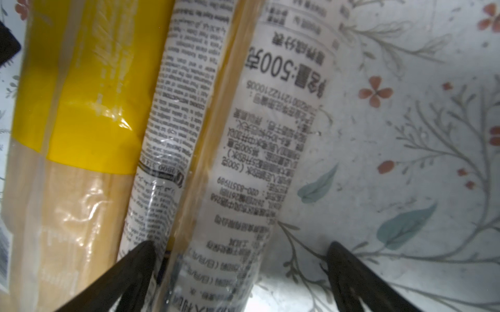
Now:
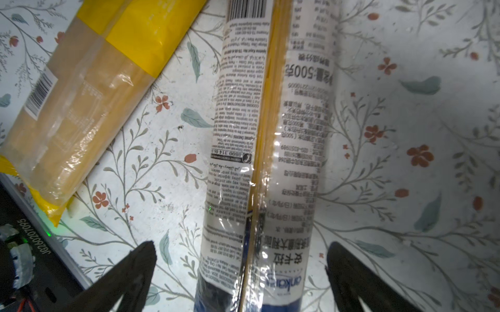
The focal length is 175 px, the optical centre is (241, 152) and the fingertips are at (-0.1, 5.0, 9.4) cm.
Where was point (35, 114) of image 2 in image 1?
[5, 287]
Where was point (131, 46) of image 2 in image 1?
[87, 151]
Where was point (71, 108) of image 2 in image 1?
[43, 266]
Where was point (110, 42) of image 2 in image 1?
[56, 160]
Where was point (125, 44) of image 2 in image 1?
[78, 153]
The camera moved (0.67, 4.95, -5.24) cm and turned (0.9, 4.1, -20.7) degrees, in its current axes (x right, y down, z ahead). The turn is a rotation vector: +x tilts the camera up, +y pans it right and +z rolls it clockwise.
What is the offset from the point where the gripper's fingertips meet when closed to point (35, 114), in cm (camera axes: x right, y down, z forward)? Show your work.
In image 1: (5, 287)
Lens distortion: small
With the camera's turn undone = (5, 287) rotated by (-0.9, -4.1, 20.7) degrees = (-76, 201)
Disparity in x = -76 − 35 = -111 px
Pixels from centre = -76 − 241 = -317 px
Depth = (focal length × move right − pixels from centre × move ahead) / disparity = (175 × 0.67 − (-317) × (-5.24)) / (-111) = (117.25 − 1661.08) / (-111) = -1543.83 / (-111) = 13.9 cm
Right of the camera ≈ -16.4 cm
Down from the camera ≈ -2.8 cm
Offset = (right, down, depth) − fingertips = (-16.4, -2.8, 13.9) − (-0.1, 5.0, 9.4) = (-16.3, -7.8, 4.5) cm
Between the fingers? no
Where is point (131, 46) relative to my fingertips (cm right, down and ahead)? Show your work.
In image 1: (87, 151)
Lens distortion: small
With the camera's turn undone = (87, 151) rotated by (-0.9, -4.1, 20.7) degrees = (75, 93)
Disparity in x = 75 − 131 = -56 px
Pixels from centre = 75 − 241 = -166 px
Depth = (focal length × move right − pixels from centre × move ahead) / disparity = (175 × 0.67 − (-166) × (-5.24)) / (-56) = (117.25 − 869.84) / (-56) = -752.59 / (-56) = 13.4 cm
Right of the camera ≈ -8.4 cm
Down from the camera ≈ -7.6 cm
Offset = (right, down, depth) − fingertips = (-8.4, -7.6, 13.4) − (-0.1, 5.0, 9.4) = (-8.3, -12.6, 4.0) cm
Between the fingers? no
